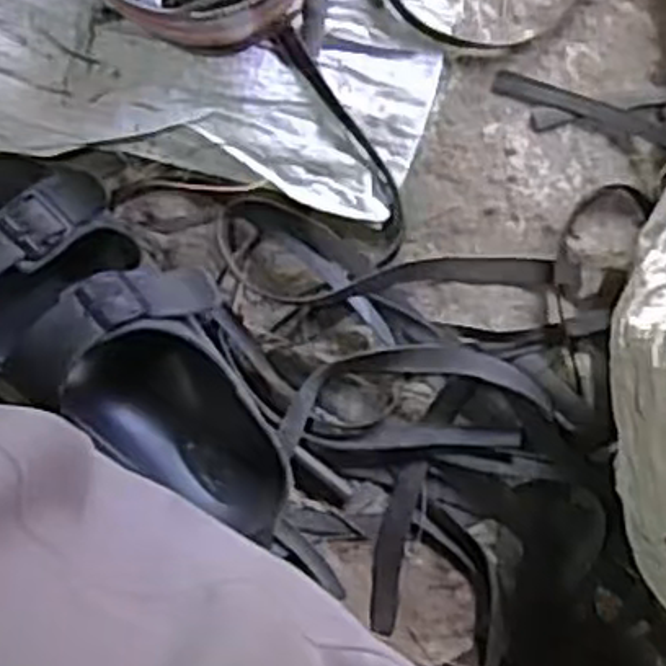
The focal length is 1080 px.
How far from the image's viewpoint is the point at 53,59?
65.4 centimetres

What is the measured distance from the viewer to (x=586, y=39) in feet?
2.23

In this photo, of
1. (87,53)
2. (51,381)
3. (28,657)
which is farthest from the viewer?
(87,53)

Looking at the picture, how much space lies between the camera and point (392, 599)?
0.67m

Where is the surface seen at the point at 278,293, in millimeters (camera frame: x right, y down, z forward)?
(-34, -25, 677)

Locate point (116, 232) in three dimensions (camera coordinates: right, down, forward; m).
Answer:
(-0.129, -0.060, 0.640)

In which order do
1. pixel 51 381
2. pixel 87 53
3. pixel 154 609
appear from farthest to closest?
pixel 87 53
pixel 51 381
pixel 154 609

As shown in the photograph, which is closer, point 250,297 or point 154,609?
point 154,609

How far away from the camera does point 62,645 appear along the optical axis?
0.929 feet

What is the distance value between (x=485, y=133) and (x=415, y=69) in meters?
0.06

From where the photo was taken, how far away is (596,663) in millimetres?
714

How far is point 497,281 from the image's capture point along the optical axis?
2.226ft

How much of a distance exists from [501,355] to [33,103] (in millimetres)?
327

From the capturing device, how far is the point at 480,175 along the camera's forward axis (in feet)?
2.22

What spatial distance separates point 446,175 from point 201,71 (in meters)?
0.17

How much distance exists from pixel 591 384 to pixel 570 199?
0.12m

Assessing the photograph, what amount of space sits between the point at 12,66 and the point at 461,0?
0.28 meters

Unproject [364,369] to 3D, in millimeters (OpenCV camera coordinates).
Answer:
(20, 23, 674)

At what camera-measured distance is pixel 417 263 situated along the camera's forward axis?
2.221 feet

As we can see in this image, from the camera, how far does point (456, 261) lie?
0.68 m

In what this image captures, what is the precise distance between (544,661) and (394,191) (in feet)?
1.04

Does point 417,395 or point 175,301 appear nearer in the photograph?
point 175,301
